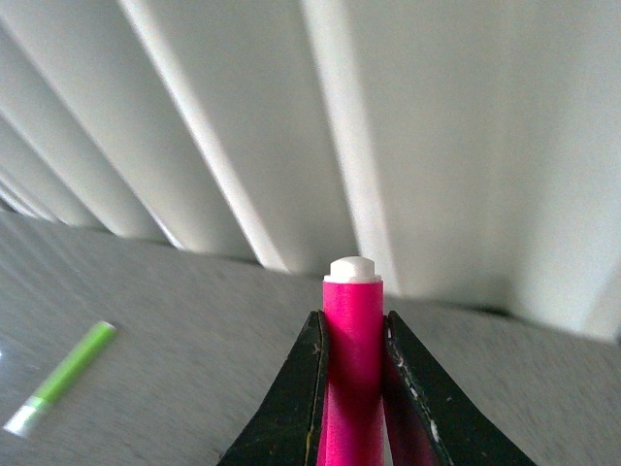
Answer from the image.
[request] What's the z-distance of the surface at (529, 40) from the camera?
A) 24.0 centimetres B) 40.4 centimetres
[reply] A
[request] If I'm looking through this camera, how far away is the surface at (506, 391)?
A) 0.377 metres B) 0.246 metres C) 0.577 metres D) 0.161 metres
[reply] A
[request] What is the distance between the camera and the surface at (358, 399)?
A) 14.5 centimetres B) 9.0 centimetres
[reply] B
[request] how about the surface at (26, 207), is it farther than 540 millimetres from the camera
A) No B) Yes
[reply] B
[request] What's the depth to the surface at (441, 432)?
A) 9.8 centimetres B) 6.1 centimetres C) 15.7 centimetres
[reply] B
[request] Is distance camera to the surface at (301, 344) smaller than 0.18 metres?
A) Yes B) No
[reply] A
